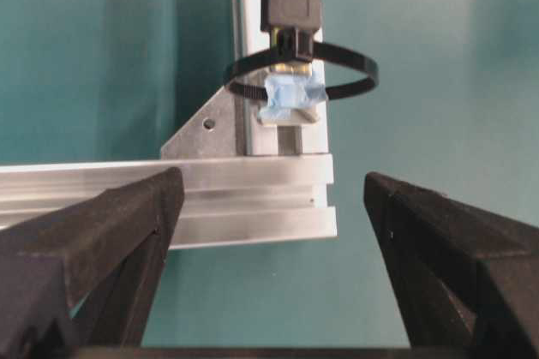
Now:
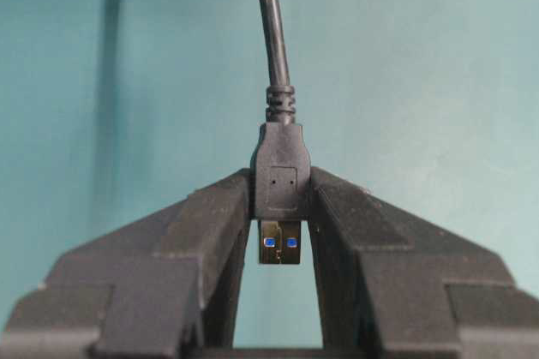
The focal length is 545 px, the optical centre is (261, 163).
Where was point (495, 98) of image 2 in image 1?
out of view
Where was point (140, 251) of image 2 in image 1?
on the gripper
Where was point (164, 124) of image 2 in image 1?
out of view
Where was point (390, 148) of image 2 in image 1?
out of view
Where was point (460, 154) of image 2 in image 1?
out of view
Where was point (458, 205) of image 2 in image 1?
out of view
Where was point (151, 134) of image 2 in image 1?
out of view
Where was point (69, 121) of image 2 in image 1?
out of view
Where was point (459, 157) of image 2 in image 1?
out of view
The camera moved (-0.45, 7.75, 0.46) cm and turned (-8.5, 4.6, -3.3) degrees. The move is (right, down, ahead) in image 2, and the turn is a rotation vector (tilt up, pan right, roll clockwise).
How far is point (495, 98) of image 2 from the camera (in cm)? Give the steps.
In image 1: out of view, so can't triangulate
Depth by eye ≈ 25.5 cm
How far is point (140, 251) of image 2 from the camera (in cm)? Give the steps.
In image 1: it moves with the camera, so can't triangulate
Depth by eye ≈ 8.2 cm
